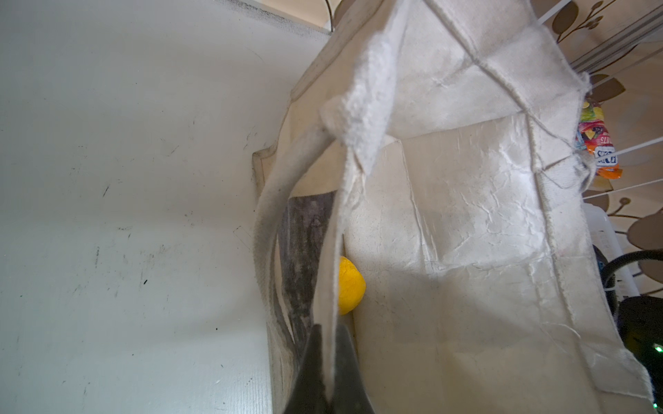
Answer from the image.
Input: Of point (x=551, y=348) and point (x=174, y=121), which sits deeper in the scene?
Output: Point (x=174, y=121)
Input: Can you estimate how far point (x=244, y=224) is from the yellow fruit @ (x=349, y=285) (cm)?
Output: About 16.0 centimeters
Input: Of the two, point (x=141, y=235) and point (x=197, y=131), which is closest to the camera?
Output: Point (x=141, y=235)
Input: Distance from point (x=99, y=246) to point (x=197, y=131) (cm)?
Output: About 17.0 centimeters
Input: Which is nearest the camera out of point (x=527, y=112) and the yellow fruit @ (x=349, y=285)?
Output: Point (x=527, y=112)
Input: I want to know how far point (x=141, y=235) is from point (x=174, y=121). [cm]
Output: About 14.8 centimeters
Input: What's the range from the camera to point (x=244, y=224) (cm)?
Output: About 31.6 centimeters
Input: What's the depth to point (x=99, y=246) (cm)?
Output: About 24.8 centimeters
